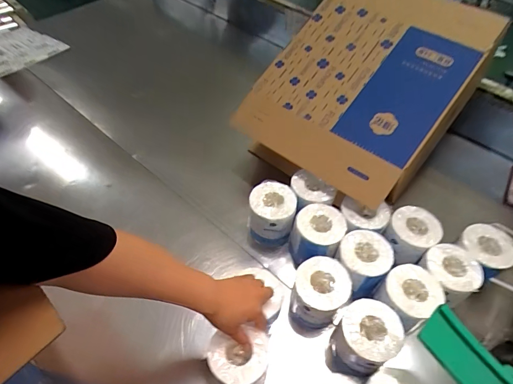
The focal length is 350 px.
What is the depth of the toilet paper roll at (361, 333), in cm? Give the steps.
Edges: (366, 298), (366, 376)
Physical size ≈ 13.7 cm
Size in the image = 376 - 298 = 78 px
Depth = focal length · physical size / size in the image = 350 · 13.7 / 78 = 61.5 cm
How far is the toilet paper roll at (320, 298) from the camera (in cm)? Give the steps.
Edges: (319, 256), (319, 330)
Physical size ≈ 14.3 cm
Size in the image = 330 - 256 = 74 px
Depth = focal length · physical size / size in the image = 350 · 14.3 / 74 = 67.6 cm
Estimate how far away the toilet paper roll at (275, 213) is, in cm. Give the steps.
Edges: (272, 180), (272, 247)
Physical size ≈ 14.7 cm
Size in the image = 247 - 180 = 67 px
Depth = focal length · physical size / size in the image = 350 · 14.7 / 67 = 76.8 cm
